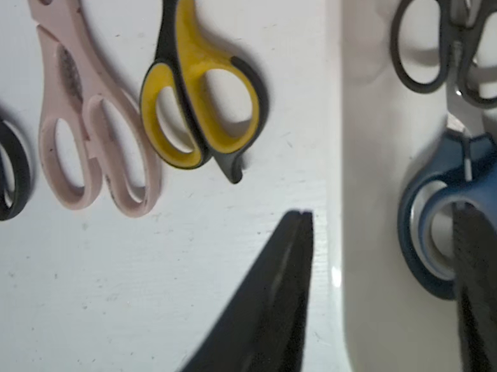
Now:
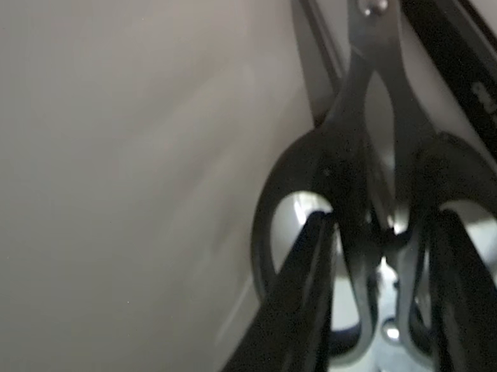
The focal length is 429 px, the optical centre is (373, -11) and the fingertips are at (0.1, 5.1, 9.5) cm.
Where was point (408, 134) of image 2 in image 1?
out of view
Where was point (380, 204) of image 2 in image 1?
[468, 2]
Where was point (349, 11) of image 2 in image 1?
out of view
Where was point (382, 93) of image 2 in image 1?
out of view
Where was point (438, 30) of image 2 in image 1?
out of view
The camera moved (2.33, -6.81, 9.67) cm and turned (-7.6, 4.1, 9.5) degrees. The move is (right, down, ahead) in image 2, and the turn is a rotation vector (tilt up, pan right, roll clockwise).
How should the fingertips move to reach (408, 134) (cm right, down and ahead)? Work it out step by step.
Match in image 1: out of view, so can't triangulate
Depth by eye ≈ 8.7 cm
Right of the camera ≈ 0.7 cm
Down from the camera ≈ 2.7 cm
From the fingertips = (right, down, depth) − fingertips = (0.7, 2.7, 8.7) − (0.1, 5.1, 9.5) = (0.6, -2.4, -0.8) cm
Is that point where the fingertips would close? no
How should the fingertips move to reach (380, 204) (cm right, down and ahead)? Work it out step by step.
Match in image 1: (468, 2)
Lens distortion: small
With the camera's turn undone = (468, 2) rotated by (7.6, -4.1, -9.5) degrees = (433, -68)
Shift in y = -68 − 204 = -272 px
Pixels from centre = -68 − (-11) = -57 px
Depth = (focal length × move down − pixels from centre × move ahead) / shift = (429 × (-6.81) − (-57) × 9.67) / (-272) = (-2921.49 − (-551.19)) / (-272) = -2370.3 / (-272) = 8.7 cm
Right of the camera ≈ 0.2 cm
Down from the camera ≈ 4.1 cm
From the fingertips = (right, down, depth) − fingertips = (0.2, 4.1, 8.7) − (0.1, 5.1, 9.5) = (0.1, -1.0, -0.8) cm
Is that point where the fingertips would close? maybe
